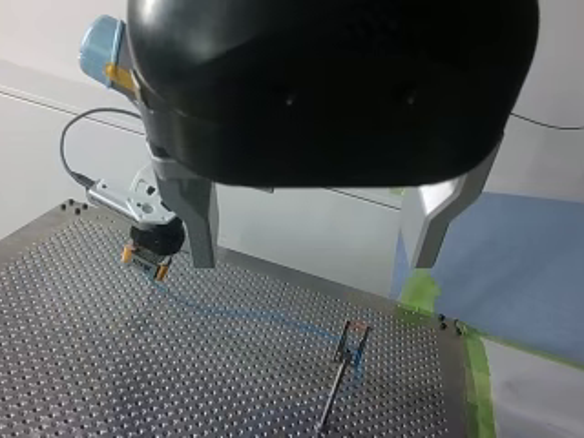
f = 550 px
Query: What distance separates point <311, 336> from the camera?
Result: around 90.3 centimeters
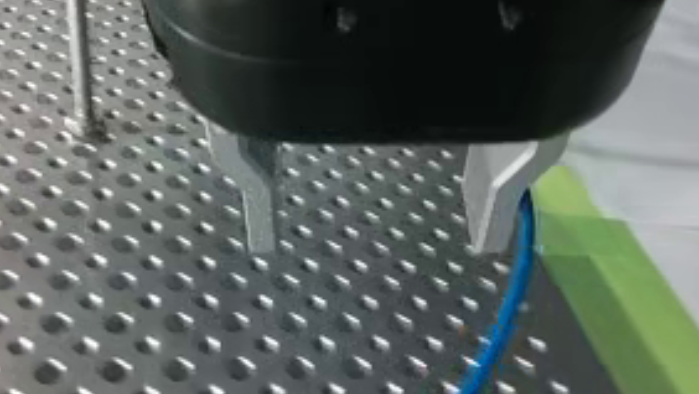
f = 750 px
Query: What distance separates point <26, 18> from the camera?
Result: around 41.2 centimeters
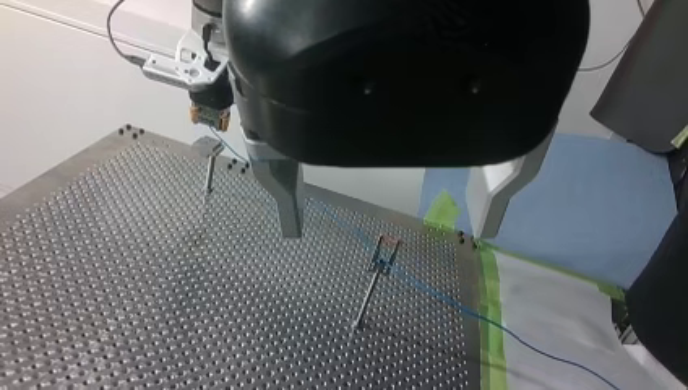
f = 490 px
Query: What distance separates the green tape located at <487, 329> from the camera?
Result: around 83.6 centimeters
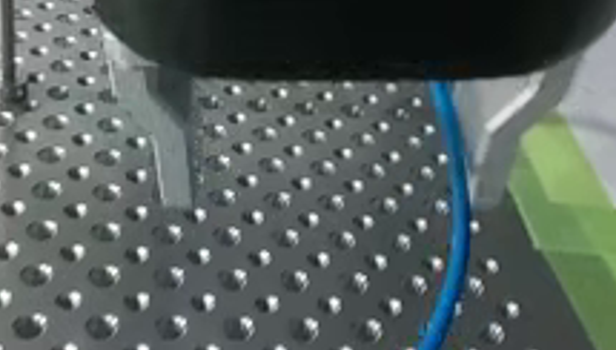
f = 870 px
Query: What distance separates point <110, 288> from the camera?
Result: around 26.1 centimeters
